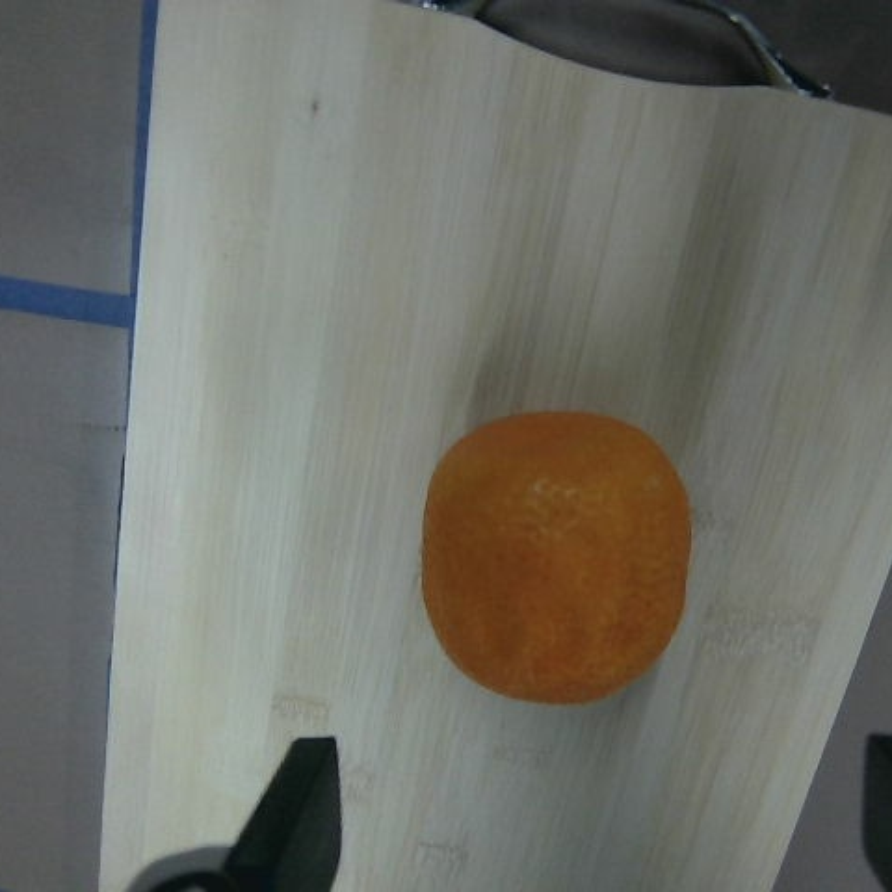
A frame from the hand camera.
the 3d offset from hand to the orange near column 556, row 524 in hand frame
[centimetres] A rough figure will do.
left 1, then up 4, then forward 4
